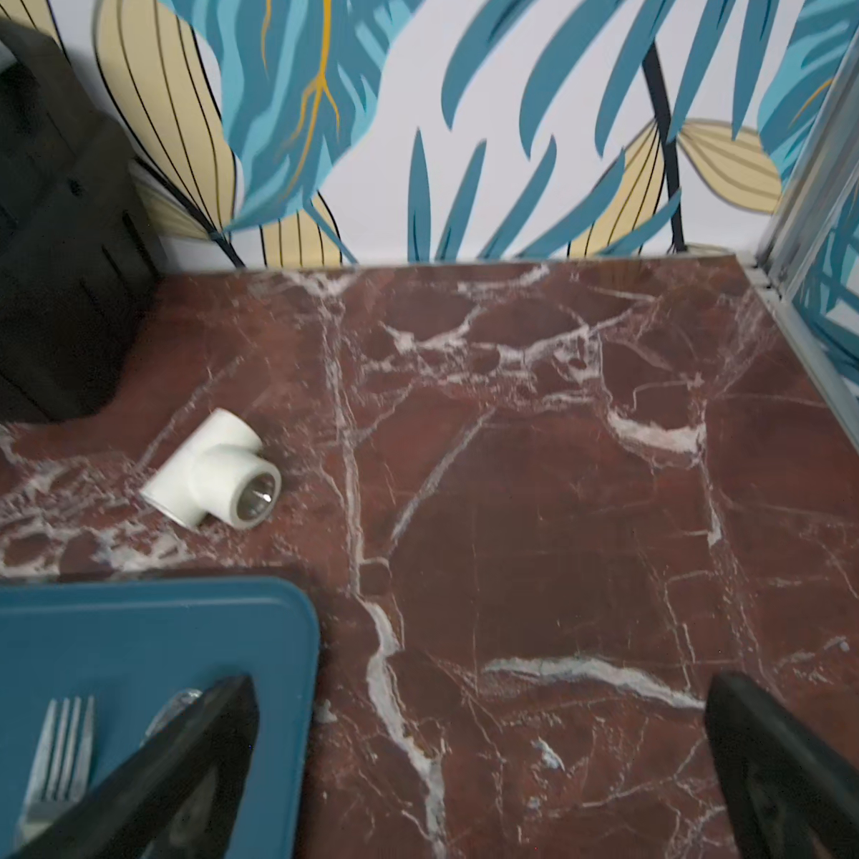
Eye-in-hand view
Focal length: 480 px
In the gripper's camera frame, the direction toward the fork seen at (56, 789) is down.
The side offset from the fingertips to the white tee fitting works out to 15 cm to the left.
The fingertips would come level with the fork seen at (56, 789) after a forward move of 5 cm.
The white tee fitting has a depth from the camera of 26 cm.
To reach the fork seen at (56, 789), the hand has to go left.
